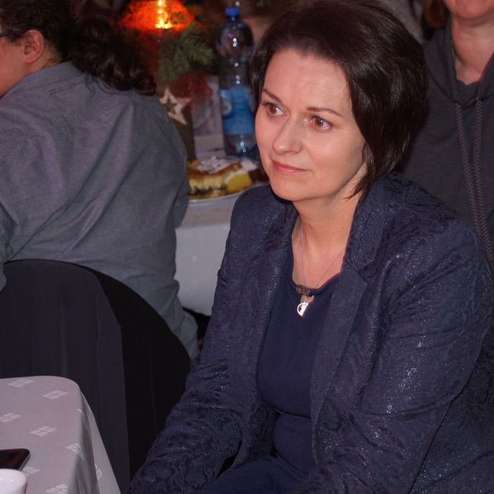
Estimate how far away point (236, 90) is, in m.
3.698
